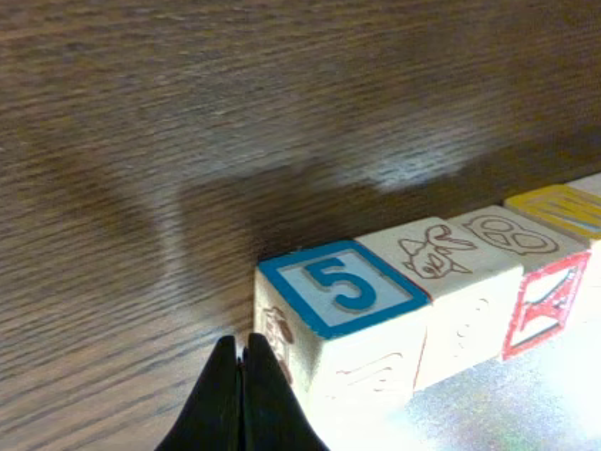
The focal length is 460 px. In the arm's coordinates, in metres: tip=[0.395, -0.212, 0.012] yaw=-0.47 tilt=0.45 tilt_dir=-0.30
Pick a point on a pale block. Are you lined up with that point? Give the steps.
Pale block: at (467, 275)
Spot straight below the gripper: (205, 304)
Error right in the picture ≈ 0.056 m
Error up in the picture ≈ 0.009 m
Picture right, in the arm's axes = (cos(yaw), sin(yaw)) = (cos(-0.47), sin(-0.47)) = (0.892, -0.453)
Picture up, in the arm's axes = (-sin(yaw), cos(yaw)) = (0.453, 0.892)
Move = error right × picture right + error up × picture up = 0.056 × (0.892, -0.453) + 0.009 × (0.453, 0.892) = (0.054, -0.017) m
Goal = tip + move = (0.395, -0.212) + (0.054, -0.017) = (0.449, -0.229) m
Distance to move = √(0.054² + (-0.017)²) = 0.057 m
Lined up (within 0.02 m)? 0.057 ≥ 0.02, so no
